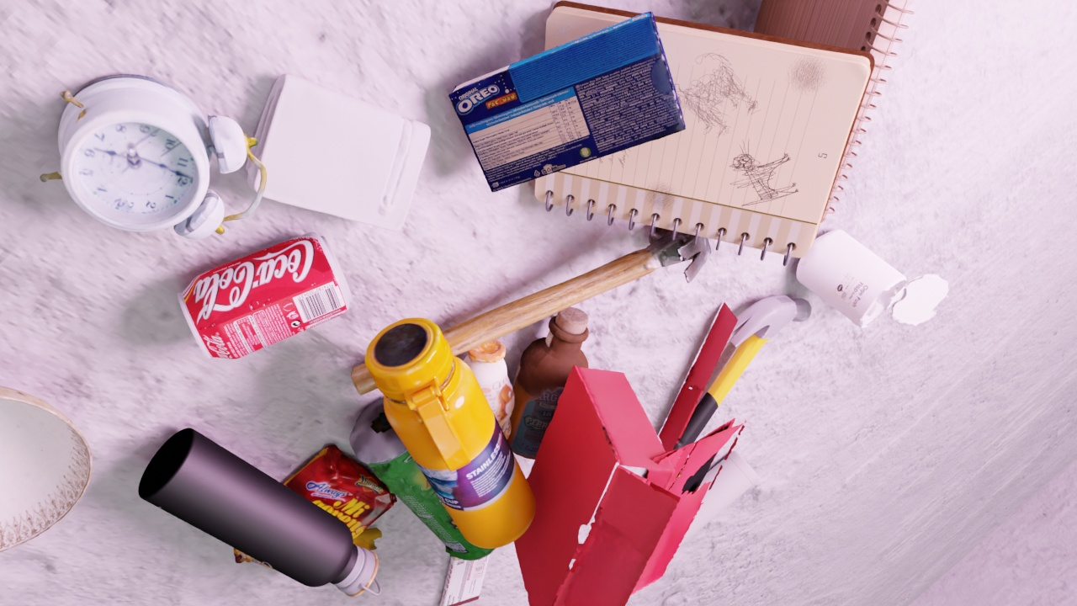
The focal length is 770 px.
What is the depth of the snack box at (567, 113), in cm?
54.6
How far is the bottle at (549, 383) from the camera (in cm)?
75.2
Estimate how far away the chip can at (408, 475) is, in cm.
75.2
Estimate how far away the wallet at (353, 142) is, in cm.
53.2
